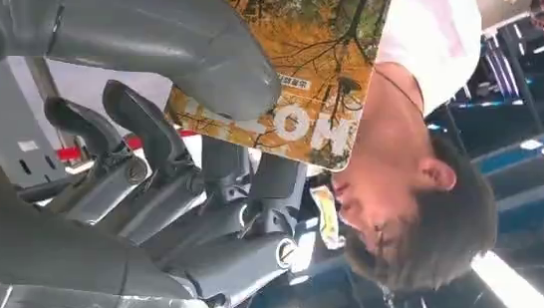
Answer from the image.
Query: What's the z-distance of the point at column 4, row 127 from the camera in cm? Format: JSON
Result: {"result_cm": 118}
Query: Can you tell how far the point at column 306, row 237 is from the camera in cm? Format: JSON
Result: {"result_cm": 555}
Query: Find the distance between the point at column 4, row 127 and the point at column 306, row 237. (Unit: cm) Format: JSON
Result: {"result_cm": 467}
Query: Any idea how far the point at column 3, row 127 is from the point at column 18, row 116 in cm? Format: JSON
Result: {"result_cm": 8}
Query: depth of the point at column 18, row 116
(Unit: cm) Format: JSON
Result: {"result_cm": 125}
Query: Depth to the point at column 3, row 127, please. (Unit: cm) Format: JSON
Result: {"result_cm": 118}
